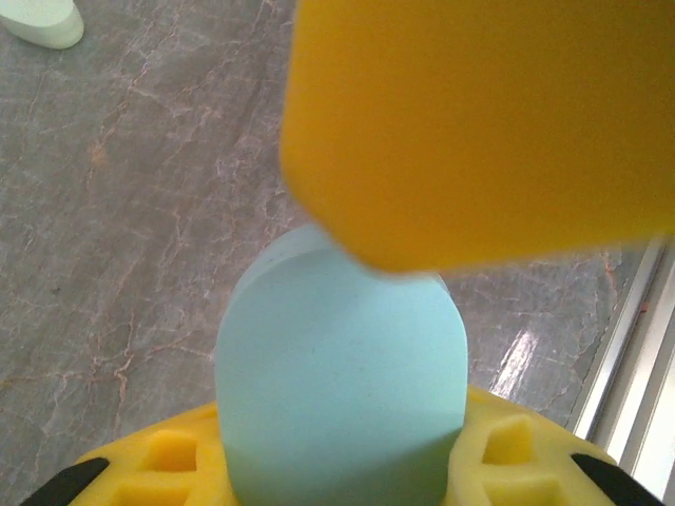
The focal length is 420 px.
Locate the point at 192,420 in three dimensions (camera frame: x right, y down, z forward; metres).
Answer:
(-0.025, 0.030, 0.074)

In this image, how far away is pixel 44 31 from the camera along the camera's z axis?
0.30 m

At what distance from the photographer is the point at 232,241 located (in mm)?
276

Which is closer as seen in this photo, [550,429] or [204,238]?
[550,429]

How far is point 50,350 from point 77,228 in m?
0.08

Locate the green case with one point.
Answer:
[40,20]

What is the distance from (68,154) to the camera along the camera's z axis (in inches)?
11.31

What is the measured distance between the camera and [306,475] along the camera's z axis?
0.07 m

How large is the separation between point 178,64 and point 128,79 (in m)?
0.04

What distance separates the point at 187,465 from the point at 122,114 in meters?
0.30

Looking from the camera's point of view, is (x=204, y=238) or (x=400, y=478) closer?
(x=400, y=478)

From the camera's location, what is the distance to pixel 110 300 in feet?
0.84

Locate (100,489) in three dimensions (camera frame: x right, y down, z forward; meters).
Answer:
(-0.031, 0.032, 0.056)

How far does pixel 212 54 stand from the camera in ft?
1.08

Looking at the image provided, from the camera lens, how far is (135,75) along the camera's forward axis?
316 mm

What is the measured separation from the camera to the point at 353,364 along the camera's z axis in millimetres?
64

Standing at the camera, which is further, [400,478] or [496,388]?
[496,388]
